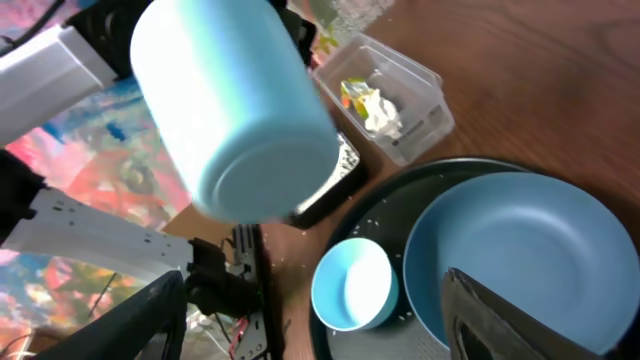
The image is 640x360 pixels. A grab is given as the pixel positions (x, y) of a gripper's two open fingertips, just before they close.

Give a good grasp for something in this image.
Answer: [[371, 268], [384, 242]]

